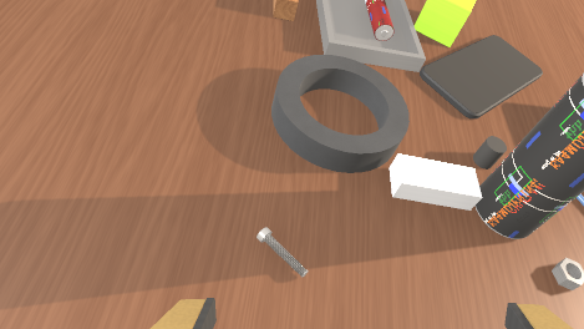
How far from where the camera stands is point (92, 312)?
243mm

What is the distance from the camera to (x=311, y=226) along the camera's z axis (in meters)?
0.304

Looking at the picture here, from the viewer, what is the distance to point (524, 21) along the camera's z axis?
1.872 feet

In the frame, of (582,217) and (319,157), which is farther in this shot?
(582,217)

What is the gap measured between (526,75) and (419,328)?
13.21 inches

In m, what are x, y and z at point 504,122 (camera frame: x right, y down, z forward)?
(0.211, -0.041, 0.424)

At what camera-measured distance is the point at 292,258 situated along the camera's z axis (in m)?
0.278

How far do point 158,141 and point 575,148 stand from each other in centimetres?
27.5

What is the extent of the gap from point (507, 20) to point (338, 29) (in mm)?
263

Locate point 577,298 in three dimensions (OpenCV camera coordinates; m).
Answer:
(0.211, 0.099, 0.312)

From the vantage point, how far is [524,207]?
30.2 cm

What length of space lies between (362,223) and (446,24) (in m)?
0.277

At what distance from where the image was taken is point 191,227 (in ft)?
0.935

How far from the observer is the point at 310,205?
31.4 cm

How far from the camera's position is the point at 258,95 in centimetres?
37.2
